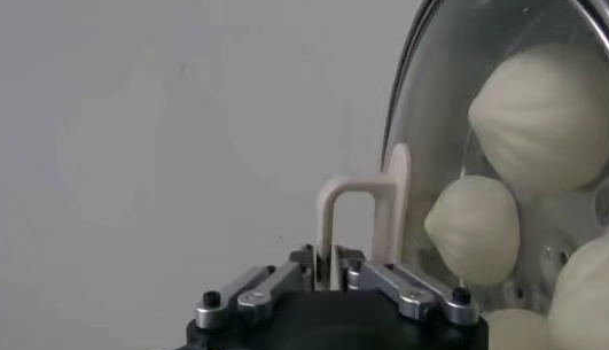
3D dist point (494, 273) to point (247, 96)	37cm
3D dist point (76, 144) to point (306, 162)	33cm
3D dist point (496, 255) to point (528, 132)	10cm
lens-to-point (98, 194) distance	53cm
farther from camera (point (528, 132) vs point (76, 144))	point (76, 144)
